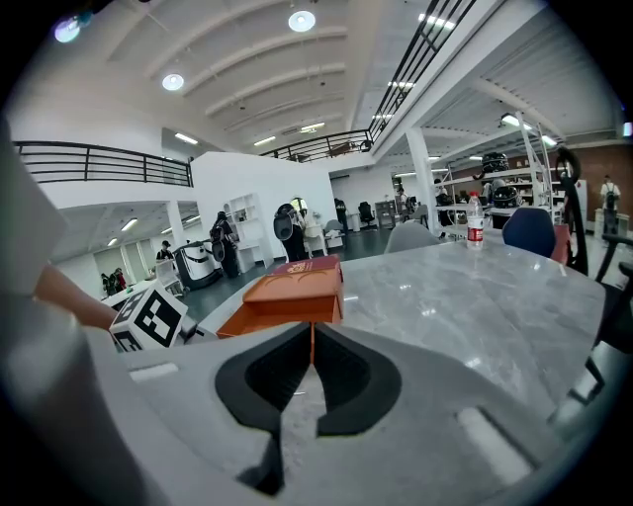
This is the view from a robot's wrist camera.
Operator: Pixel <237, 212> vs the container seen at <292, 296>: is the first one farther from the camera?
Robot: yes
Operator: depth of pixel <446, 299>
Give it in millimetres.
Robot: about 263mm
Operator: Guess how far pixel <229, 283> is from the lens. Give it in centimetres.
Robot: about 299.4cm
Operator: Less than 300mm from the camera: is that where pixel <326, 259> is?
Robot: no
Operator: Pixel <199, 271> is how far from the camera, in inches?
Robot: about 118.1in
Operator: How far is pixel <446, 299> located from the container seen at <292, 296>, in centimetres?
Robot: about 35.5cm
